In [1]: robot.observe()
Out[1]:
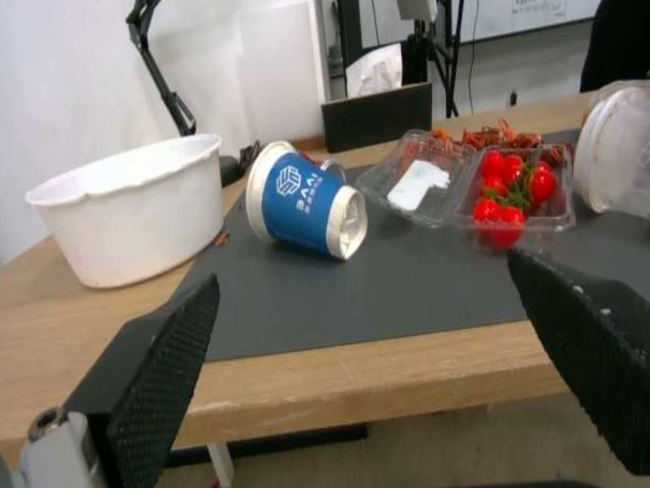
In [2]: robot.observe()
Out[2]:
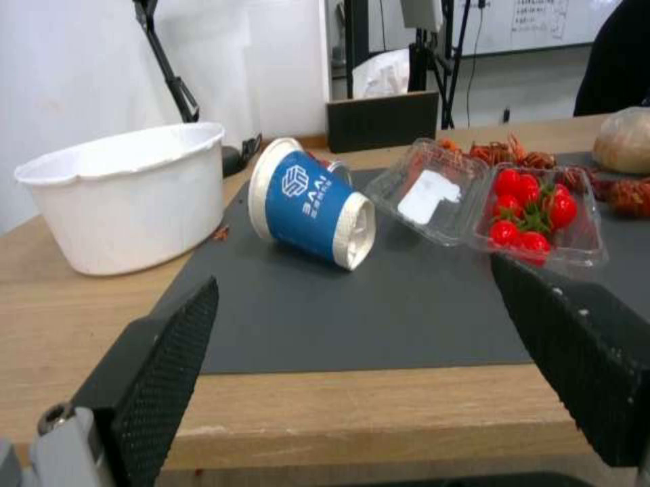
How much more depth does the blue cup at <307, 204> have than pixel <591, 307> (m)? 0.235 meters
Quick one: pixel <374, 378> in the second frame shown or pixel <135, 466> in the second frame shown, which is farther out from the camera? pixel <374, 378> in the second frame shown
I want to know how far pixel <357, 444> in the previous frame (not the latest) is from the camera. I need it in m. 1.184 meters
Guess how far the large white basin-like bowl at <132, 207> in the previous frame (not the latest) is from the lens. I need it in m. 0.372 meters
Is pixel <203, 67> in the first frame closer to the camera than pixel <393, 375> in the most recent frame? no
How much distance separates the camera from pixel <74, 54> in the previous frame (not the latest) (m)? 0.788 meters
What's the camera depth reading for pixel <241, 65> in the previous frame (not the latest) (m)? 0.797 meters
